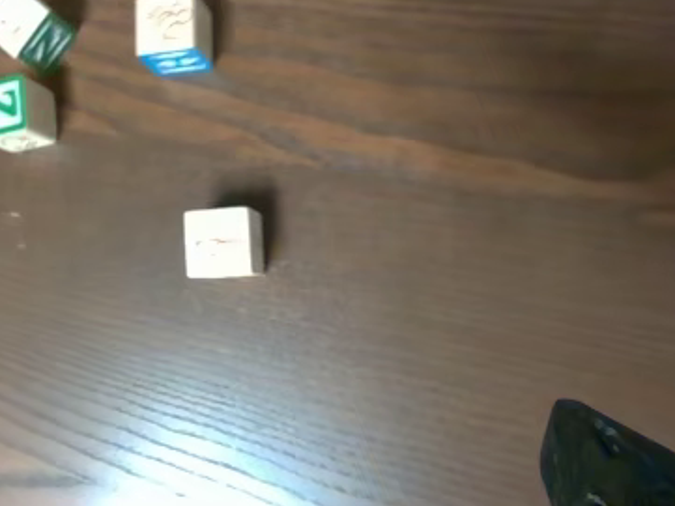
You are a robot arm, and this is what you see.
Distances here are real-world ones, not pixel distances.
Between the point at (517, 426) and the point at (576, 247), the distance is 3.2in.
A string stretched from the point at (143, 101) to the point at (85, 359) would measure 5.5in.
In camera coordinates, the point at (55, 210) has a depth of 12.0in.
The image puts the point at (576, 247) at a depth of 11.2in.
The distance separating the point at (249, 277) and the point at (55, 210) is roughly 4.5in.
